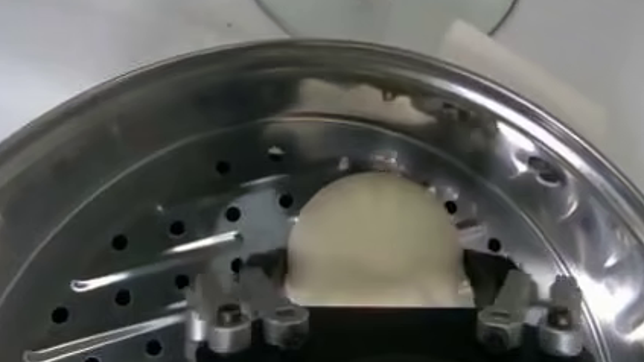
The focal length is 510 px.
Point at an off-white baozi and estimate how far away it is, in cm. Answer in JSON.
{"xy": [370, 241], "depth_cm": 22.4}
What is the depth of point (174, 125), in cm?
20.4
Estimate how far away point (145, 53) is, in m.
0.395
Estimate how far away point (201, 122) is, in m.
0.213
